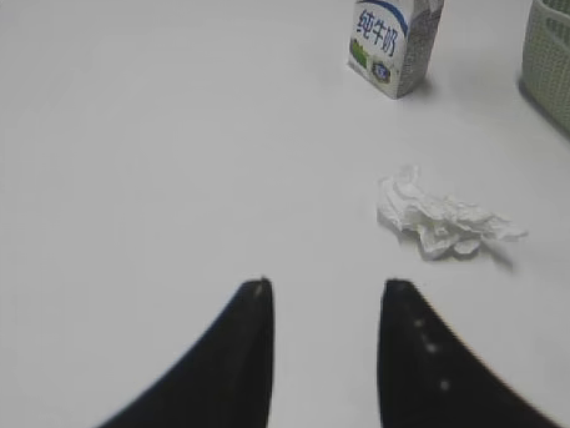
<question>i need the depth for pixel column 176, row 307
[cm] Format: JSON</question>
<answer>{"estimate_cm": 37.9}</answer>
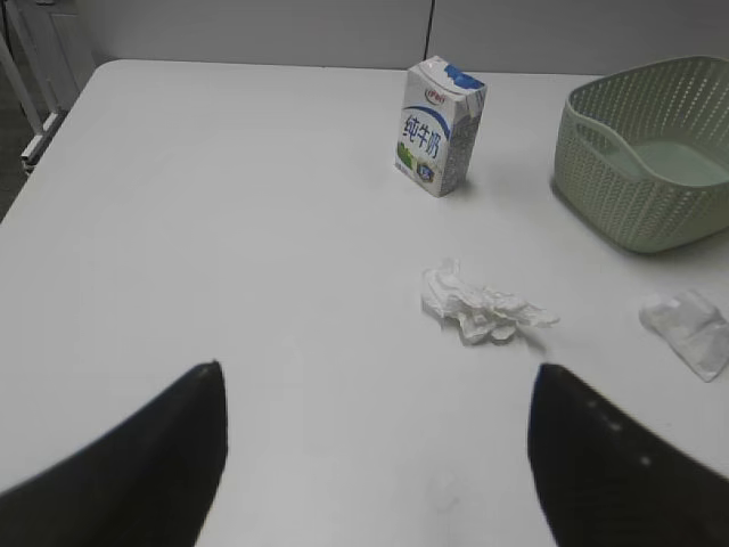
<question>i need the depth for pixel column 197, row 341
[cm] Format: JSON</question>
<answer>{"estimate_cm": 39.3}</answer>
